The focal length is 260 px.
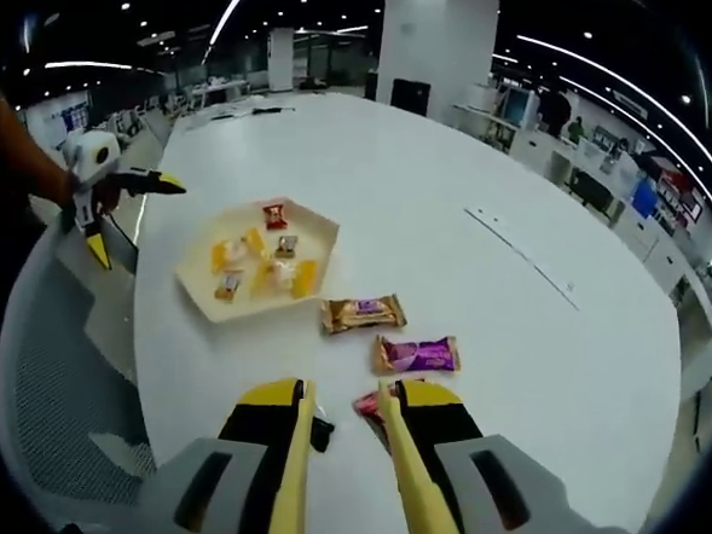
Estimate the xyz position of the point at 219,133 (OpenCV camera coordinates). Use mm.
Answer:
(-517, -510, 773)

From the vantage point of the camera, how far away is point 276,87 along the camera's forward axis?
4484mm

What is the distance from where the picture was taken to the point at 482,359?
242 mm

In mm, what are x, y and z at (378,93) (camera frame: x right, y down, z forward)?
(298, -2196, 2683)

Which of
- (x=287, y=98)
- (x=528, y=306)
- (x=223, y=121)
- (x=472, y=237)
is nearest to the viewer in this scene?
(x=528, y=306)

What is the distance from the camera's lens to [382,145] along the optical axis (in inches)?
26.88

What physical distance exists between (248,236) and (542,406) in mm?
422

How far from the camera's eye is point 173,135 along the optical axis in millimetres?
833

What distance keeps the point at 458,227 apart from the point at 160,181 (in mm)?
493

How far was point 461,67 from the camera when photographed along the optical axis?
1.995 m

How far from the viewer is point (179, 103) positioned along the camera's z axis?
3.774 metres

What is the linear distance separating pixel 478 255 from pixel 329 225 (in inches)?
9.08

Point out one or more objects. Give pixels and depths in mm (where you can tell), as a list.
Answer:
- mesh chair [55,372]
- thin white strip [520,257]: 372 mm
- pale hexagonal tray [323,242]: 339 mm
- red snack [369,405]: 197 mm
- purple snack [417,355]: 226 mm

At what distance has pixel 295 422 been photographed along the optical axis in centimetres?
6.9

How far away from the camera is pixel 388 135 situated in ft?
2.541

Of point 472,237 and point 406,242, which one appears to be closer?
point 406,242

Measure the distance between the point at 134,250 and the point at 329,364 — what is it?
38.2 cm

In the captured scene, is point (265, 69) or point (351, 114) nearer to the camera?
point (351, 114)
